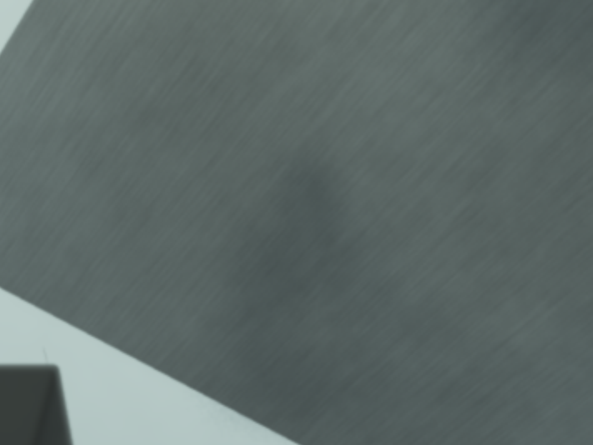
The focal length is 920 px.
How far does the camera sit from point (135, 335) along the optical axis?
266mm

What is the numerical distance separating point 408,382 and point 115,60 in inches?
5.12

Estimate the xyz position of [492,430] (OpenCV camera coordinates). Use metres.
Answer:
(0.062, 0.065, 0.288)

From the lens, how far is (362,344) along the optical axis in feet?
0.879

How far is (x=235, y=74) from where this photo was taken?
21.9 centimetres

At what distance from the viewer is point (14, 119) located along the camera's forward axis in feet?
0.741

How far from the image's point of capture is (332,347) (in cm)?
26.9

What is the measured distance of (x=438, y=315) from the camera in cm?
26.2

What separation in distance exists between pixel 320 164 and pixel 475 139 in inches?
1.54

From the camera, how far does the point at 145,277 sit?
25.4 cm

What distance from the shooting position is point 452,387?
10.93 inches

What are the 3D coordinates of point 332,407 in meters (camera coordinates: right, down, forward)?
(0.011, 0.057, 0.283)

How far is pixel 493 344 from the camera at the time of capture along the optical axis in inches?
10.53

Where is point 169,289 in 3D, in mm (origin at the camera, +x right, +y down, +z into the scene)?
(-36, 19, 256)
